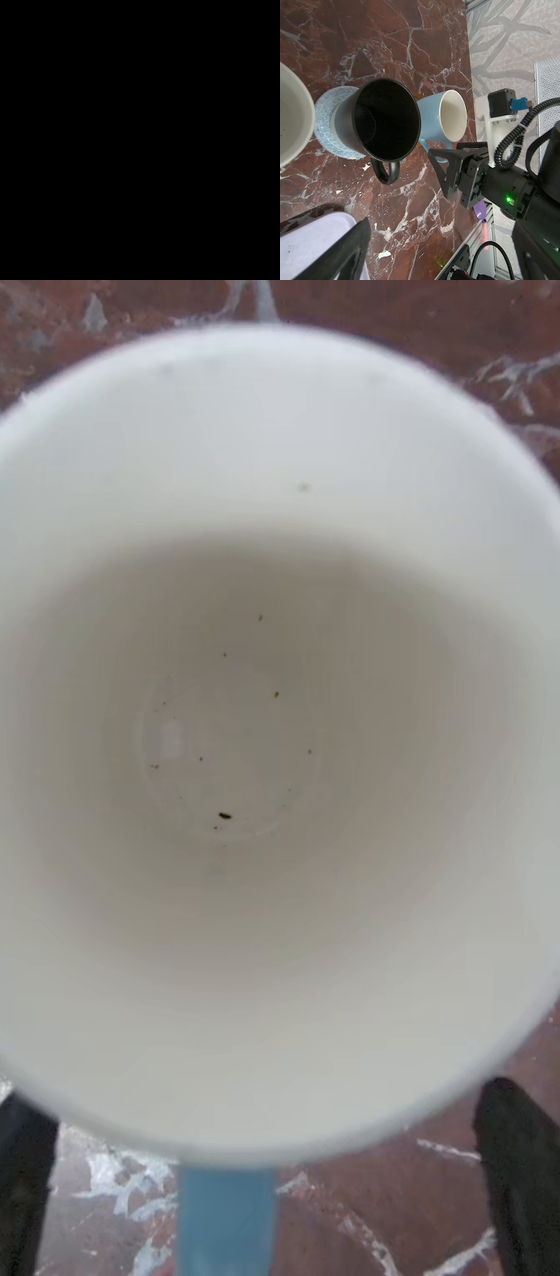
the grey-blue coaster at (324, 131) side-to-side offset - 0.159 meters left.
